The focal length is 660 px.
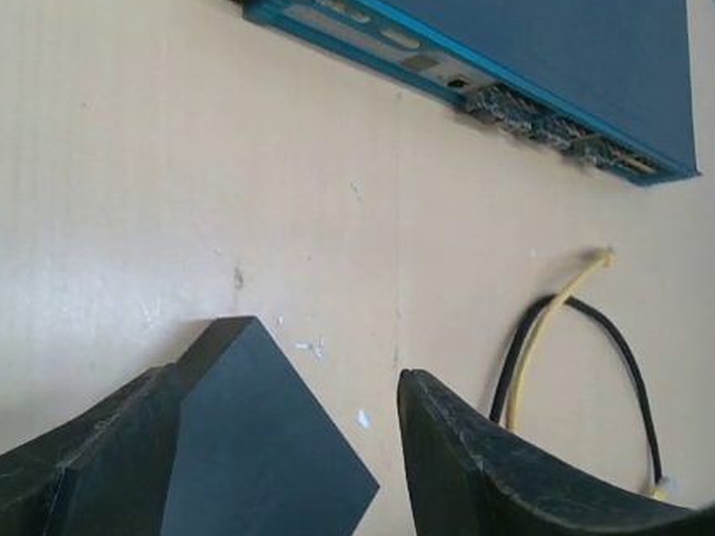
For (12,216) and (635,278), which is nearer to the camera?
(12,216)

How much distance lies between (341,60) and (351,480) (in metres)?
0.194

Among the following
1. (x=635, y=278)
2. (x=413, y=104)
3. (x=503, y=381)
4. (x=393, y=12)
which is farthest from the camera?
(x=635, y=278)

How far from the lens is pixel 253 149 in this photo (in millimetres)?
273

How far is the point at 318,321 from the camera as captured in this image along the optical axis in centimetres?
29.1

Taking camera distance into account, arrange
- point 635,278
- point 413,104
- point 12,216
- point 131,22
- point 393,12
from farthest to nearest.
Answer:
point 635,278 > point 413,104 > point 393,12 > point 131,22 > point 12,216

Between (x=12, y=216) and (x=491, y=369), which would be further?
(x=491, y=369)

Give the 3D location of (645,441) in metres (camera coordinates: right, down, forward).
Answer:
(0.241, 0.146, 0.553)

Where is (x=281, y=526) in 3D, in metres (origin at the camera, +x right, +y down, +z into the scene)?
(-0.028, 0.095, 0.234)

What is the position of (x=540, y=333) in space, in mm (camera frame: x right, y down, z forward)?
(113, 41, 413)

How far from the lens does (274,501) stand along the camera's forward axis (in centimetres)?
23.2

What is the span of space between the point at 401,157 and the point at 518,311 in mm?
137

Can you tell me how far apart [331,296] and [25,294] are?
0.447 feet

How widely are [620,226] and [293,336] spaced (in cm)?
37.0

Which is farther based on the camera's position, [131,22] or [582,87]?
[582,87]

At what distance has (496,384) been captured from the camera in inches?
15.47

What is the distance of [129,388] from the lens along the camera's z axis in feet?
0.410

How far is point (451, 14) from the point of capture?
0.314 meters

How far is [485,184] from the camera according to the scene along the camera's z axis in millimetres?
404

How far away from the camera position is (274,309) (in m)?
0.273

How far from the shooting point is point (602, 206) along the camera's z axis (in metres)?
0.529

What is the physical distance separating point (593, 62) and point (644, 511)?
1.346 ft
